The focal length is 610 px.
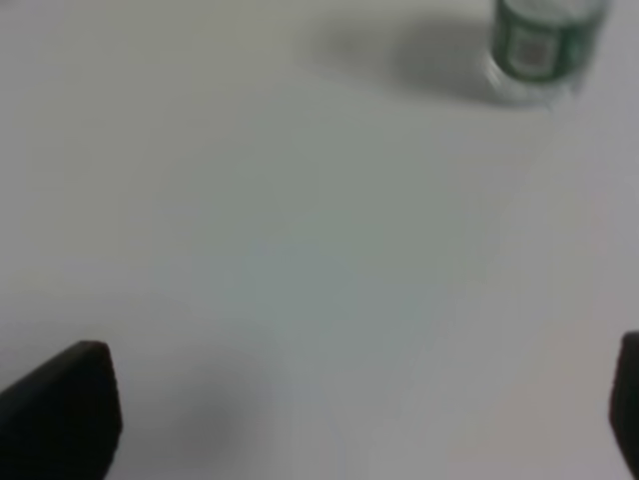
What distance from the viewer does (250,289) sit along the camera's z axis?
355 millimetres

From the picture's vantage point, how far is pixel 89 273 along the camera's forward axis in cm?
38.3

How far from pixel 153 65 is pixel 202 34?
0.04 m

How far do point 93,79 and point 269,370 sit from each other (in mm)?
265

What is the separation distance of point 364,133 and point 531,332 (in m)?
0.16

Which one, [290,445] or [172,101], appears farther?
[172,101]

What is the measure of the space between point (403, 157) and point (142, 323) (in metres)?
0.19

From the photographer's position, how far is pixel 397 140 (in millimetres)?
379

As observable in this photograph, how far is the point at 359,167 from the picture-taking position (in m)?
0.38

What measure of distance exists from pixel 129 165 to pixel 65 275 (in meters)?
0.08

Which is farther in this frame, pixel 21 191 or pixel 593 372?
pixel 21 191

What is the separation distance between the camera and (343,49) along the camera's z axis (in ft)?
1.38

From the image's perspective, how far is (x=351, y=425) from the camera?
0.31m

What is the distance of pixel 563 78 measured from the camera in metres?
0.35

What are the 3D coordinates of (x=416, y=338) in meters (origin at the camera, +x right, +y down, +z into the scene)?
(0.052, 0.054, 0.321)

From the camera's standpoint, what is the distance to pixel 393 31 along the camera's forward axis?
41.9 cm

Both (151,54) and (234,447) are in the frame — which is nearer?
(234,447)

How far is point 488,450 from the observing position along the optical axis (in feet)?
0.95

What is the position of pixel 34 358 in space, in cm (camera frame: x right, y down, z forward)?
(-16.9, 7.3, 36.6)

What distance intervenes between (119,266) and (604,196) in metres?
0.29

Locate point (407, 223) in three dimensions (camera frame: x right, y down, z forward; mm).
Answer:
(52, -8, 352)
